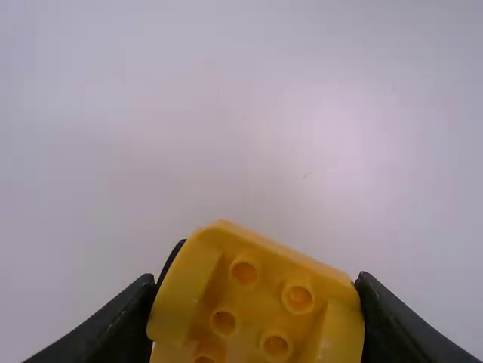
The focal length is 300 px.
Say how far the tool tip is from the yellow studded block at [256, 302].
11 millimeters.

